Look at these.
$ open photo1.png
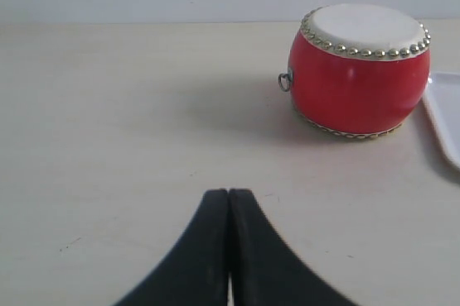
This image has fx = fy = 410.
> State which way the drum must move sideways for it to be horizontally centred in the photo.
left
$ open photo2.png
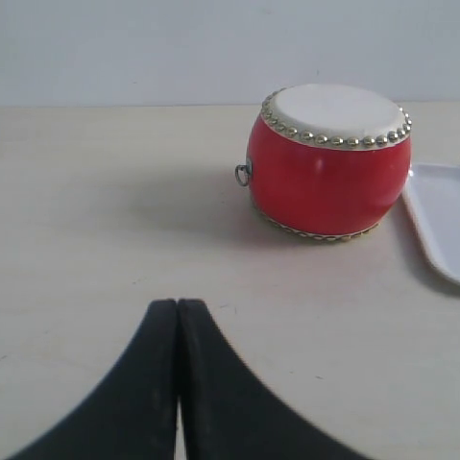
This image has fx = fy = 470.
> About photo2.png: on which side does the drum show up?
right
